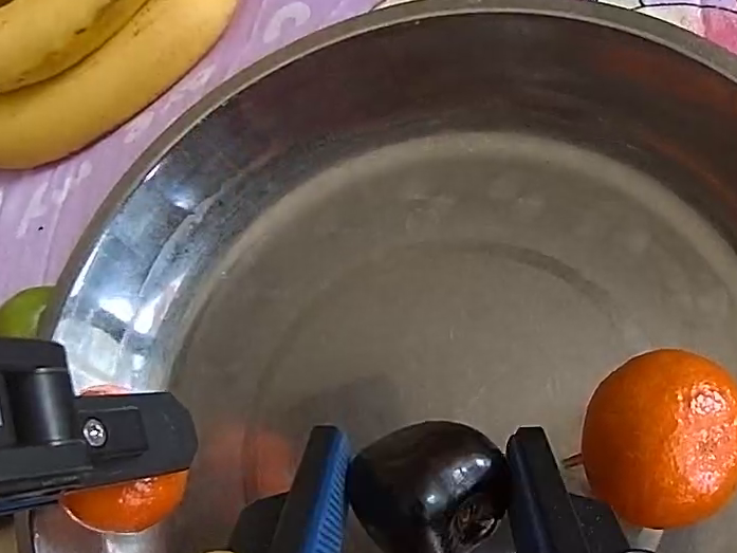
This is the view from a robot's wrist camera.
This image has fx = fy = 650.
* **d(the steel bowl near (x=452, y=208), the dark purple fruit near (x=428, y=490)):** 92 millimetres
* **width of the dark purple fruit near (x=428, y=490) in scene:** 29 millimetres
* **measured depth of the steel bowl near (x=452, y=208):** 185 millimetres
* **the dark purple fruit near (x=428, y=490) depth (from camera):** 114 millimetres
